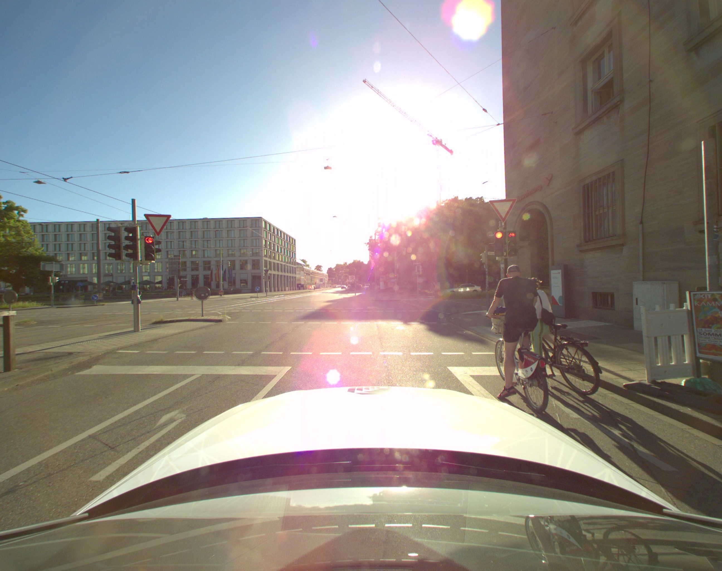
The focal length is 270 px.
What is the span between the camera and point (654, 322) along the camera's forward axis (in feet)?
12.0

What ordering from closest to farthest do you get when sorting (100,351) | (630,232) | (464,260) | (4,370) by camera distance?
(4,370)
(100,351)
(630,232)
(464,260)

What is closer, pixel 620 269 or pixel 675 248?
pixel 675 248

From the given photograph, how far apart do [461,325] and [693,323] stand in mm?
6761

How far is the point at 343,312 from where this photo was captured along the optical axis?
623 inches

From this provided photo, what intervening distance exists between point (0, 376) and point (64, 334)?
22.2 feet

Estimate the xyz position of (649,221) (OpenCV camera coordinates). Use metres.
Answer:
(7.49, -1.62, 7.13)

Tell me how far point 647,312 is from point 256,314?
1491 centimetres

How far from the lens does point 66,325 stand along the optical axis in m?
12.1

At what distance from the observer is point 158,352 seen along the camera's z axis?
21.2ft

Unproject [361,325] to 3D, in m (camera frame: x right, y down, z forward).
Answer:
(-0.16, 1.60, 10.57)

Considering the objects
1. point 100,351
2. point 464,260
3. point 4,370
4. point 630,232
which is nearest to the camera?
point 4,370

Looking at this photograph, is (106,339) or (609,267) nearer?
(106,339)

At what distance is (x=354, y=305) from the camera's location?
20.0m

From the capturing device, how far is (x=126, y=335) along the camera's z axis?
833 centimetres

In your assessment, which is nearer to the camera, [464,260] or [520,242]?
[520,242]

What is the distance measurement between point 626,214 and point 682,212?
1421 mm

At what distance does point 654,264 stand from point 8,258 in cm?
6132

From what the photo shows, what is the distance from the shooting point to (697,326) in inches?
141

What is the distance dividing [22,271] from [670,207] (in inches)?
2509

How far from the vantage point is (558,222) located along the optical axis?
34.6ft

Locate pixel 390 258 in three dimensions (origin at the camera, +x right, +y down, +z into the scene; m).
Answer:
(4.16, -4.34, 45.90)

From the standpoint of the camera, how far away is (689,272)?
6.27 metres
